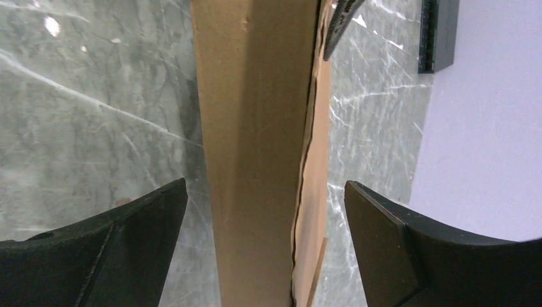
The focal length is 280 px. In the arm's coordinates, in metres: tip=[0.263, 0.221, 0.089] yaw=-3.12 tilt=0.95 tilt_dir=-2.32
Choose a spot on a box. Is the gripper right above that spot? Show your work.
Box: pixel (264, 71)
Spot straight below the gripper: (192, 158)
Gap right in the image ≈ -0.026 m (as if seen from straight overhead; perspective puts the point's pixel right of the landing spot)
Gap up in the image ≈ 0.059 m
Image right, in the arm's axes = (cos(yaw), sin(yaw)) = (cos(-3.12), sin(-3.12)) = (-1.000, -0.022)
Image up, in the arm's axes = (-sin(yaw), cos(yaw)) = (0.022, -1.000)
Move = gap right * image right + gap up * image up = -0.026 * (-1.000, -0.022) + 0.059 * (0.022, -1.000) = (0.027, -0.058) m
New position = tip + move = (0.263, 0.221) + (0.027, -0.058) = (0.290, 0.163) m
Distance to move = sqrt(0.027^2 + (-0.058)^2) = 0.064 m
Lined up (within 0.02 m)? 0.064 >= 0.02, so no
